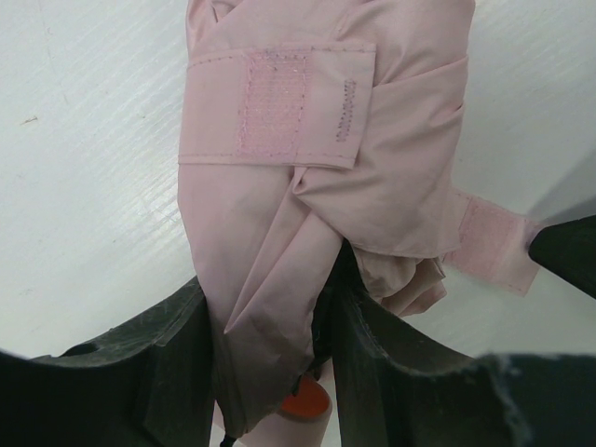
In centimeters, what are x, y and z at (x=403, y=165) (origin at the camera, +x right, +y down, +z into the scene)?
(2.6, -1.4, 9.9)

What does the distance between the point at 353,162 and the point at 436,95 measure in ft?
0.09

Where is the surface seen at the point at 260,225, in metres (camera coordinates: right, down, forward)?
(-0.010, 0.001, 0.103)

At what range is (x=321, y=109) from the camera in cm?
9.6

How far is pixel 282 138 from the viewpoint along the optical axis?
0.326 ft

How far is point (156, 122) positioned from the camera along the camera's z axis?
0.17m

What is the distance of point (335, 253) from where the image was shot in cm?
10.4

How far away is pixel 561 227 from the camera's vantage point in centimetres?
14.4

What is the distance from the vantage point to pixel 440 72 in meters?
0.10

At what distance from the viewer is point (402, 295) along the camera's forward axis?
0.14 metres

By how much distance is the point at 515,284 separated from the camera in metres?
0.17

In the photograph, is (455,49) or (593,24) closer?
(455,49)

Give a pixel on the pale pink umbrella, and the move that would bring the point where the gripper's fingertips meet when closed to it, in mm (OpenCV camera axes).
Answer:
(331,186), offset (14, -27, -52)

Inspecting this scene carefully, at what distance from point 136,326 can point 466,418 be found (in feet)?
0.24

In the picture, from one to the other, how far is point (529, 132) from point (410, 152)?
0.280ft

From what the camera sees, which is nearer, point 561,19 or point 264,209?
point 264,209

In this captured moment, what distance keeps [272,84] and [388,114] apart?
0.03 meters

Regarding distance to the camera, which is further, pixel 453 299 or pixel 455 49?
pixel 453 299
